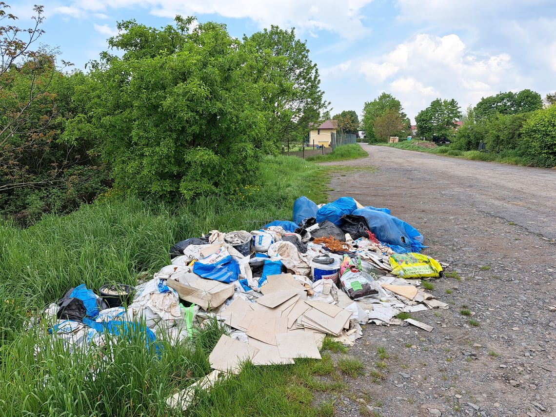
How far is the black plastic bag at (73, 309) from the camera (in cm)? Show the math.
Edge pixels: (56, 315), (86, 315)
Actual size ≈ 28.6 cm
Size in the image = 86 - 56 = 30 px
Focal length ≈ 320 px
Depth = focal length × actual size / size in the image = 320 × 28.6 / 30 = 305.1 cm
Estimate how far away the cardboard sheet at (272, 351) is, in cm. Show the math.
Edge pixels: (248, 337), (294, 363)
Actual size ≈ 44.8 cm
Size in the image = √((294 - 248)² + (363 - 337)²) = 53 px
Depth = focal length × actual size / size in the image = 320 × 44.8 / 53 = 270.5 cm
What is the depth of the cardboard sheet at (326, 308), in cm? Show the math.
Edge pixels: (305, 300), (336, 315)
Actual size ≈ 36.4 cm
Size in the image = √((336 - 305)² + (315 - 300)²) = 34 px
Depth = focal length × actual size / size in the image = 320 × 36.4 / 34 = 342.6 cm
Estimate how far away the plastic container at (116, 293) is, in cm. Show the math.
Edge pixels: (99, 290), (133, 290)
Actual size ≈ 35.5 cm
Size in the image = 133 - 99 = 34 px
Depth = focal length × actual size / size in the image = 320 × 35.5 / 34 = 334.1 cm
